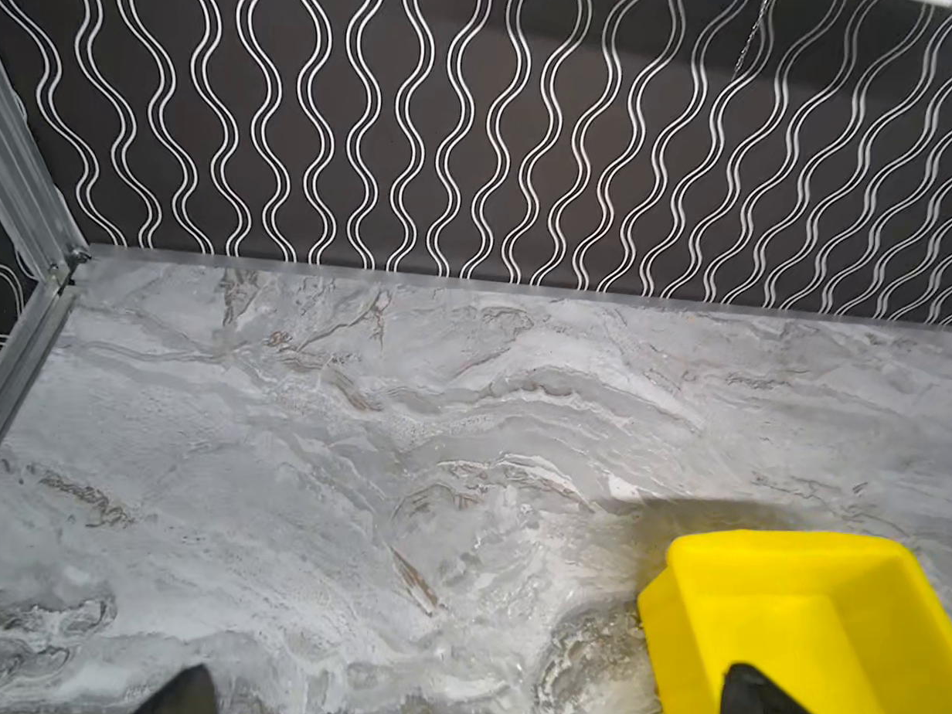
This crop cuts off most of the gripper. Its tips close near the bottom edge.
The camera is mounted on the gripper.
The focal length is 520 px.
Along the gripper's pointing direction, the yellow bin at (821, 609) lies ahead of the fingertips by 8.7 in.
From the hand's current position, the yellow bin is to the right.
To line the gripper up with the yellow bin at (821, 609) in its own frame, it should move 10.5 in right and 8.5 in down.
